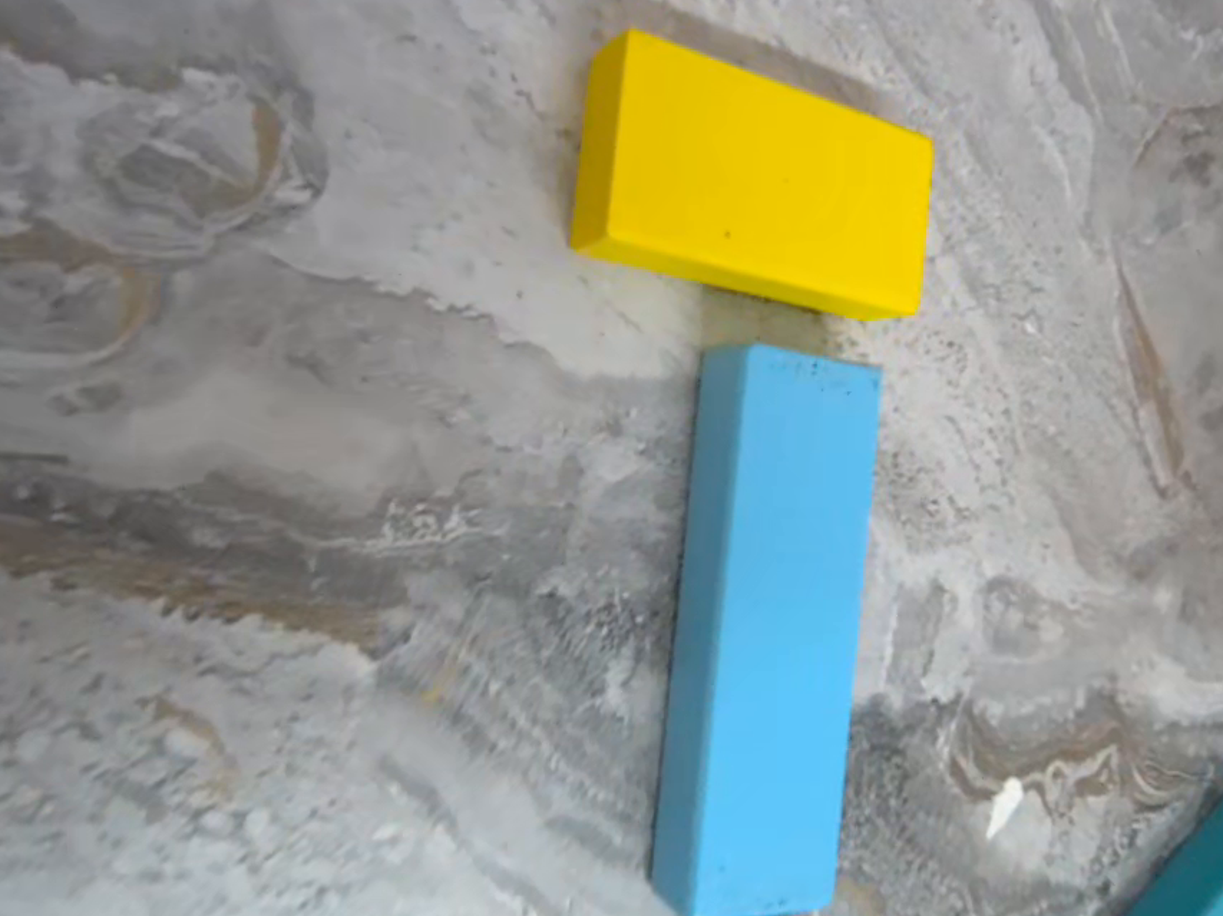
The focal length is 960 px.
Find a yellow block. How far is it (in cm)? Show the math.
Location: (746, 185)
Opposite edges: (731, 288), (780, 85)
Span in the image = sqrt((780 - 731)^2 + (288 - 85)^2) = 209 px
Real span ≈ 3.1 cm
Depth = focal length * real span / span in the image = 960 * 3.1 / 209 = 14.2 cm
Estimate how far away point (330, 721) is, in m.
0.14
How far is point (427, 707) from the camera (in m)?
0.14
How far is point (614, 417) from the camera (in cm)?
15.5
